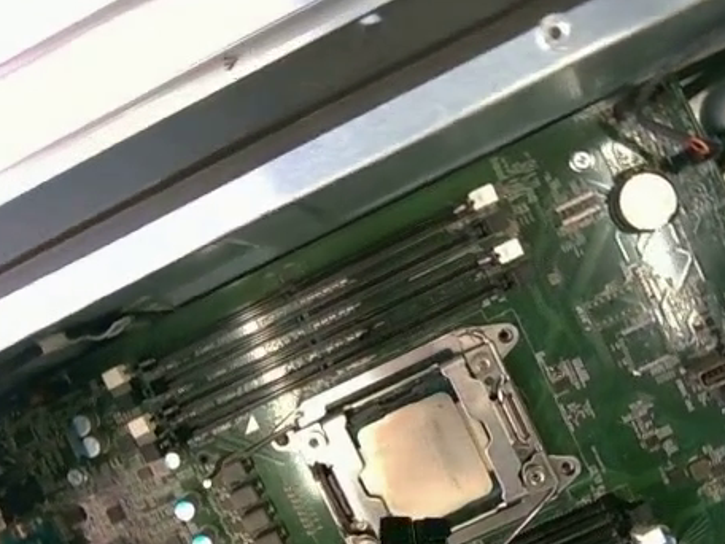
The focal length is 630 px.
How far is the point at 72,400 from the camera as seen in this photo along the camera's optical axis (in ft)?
0.81

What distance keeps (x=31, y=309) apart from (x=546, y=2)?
8.5 centimetres

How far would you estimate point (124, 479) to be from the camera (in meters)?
0.25

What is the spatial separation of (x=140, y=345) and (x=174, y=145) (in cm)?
17.1

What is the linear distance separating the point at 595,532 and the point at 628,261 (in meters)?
0.10

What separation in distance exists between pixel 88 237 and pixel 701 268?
0.21m

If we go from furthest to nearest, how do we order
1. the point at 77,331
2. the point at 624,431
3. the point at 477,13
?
the point at 624,431, the point at 77,331, the point at 477,13

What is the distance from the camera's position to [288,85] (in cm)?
8.8

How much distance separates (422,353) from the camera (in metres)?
0.23

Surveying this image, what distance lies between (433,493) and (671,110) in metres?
0.17

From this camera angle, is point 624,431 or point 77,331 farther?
point 624,431

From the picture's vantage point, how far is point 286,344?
0.24m

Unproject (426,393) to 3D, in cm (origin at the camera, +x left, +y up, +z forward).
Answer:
(-2.4, -4.5, 23.2)

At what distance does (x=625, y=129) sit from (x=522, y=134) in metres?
0.04

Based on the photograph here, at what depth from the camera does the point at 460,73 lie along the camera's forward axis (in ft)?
0.29

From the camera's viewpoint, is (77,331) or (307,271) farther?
(307,271)

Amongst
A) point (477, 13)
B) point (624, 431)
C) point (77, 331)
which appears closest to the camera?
point (477, 13)

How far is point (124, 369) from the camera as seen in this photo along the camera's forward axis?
0.751 ft

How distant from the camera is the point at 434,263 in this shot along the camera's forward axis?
23.5cm

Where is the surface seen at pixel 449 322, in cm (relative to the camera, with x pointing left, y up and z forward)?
(-3.2, -1.9, 23.6)

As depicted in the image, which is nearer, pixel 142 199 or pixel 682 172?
pixel 142 199

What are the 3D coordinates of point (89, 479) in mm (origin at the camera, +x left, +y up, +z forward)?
(108, -83, 248)

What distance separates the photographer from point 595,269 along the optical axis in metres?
0.23
